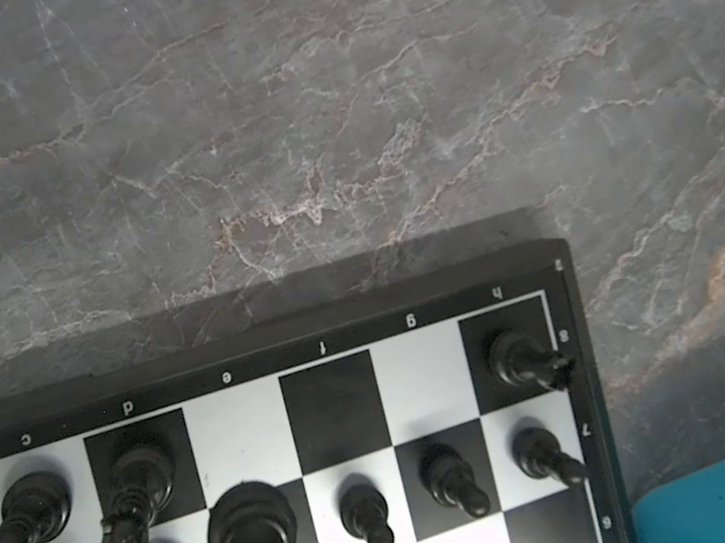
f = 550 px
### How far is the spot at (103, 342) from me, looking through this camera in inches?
6.9

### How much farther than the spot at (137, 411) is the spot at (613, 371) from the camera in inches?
2.5

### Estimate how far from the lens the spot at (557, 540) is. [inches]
8.0

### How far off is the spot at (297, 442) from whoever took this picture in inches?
7.0

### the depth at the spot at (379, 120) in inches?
8.0

